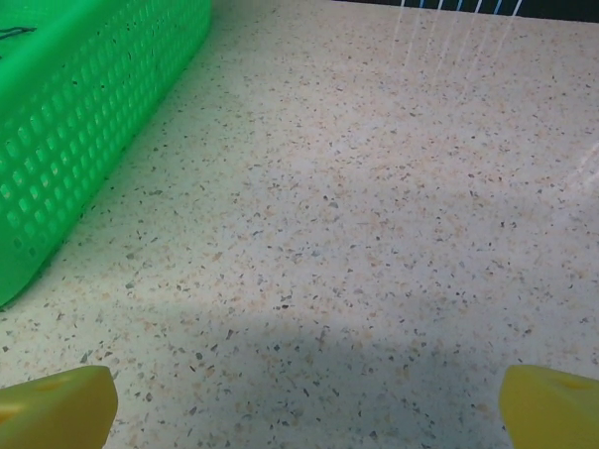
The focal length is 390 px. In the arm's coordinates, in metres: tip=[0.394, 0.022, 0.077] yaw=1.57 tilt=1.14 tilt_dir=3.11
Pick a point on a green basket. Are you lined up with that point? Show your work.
Green basket: at (70, 139)
Spot straight below the gripper: (297, 445)
Error right in the picture: about -0.103 m
Error up in the picture: about 0.112 m
Picture right, in the arm's axes = (cos(yaw), sin(yaw)) = (cos(1.57), sin(1.57)) = (0.001, 1.000)
Picture up, in the arm's axes = (-sin(yaw), cos(yaw)) = (-1.000, 0.001)
Move = error right * picture right + error up * picture up = -0.103 * (0.001, 1.000) + 0.112 * (-1.000, 0.001) = (-0.112, -0.103) m
New position = tip + move = (0.394, 0.022) + (-0.112, -0.103) = (0.282, -0.081) m
Length of the move = sqrt((-0.112)^2 + (-0.103)^2) = 0.152 m
Lined up (within 0.02 m)? 0.152 >= 0.02, so no
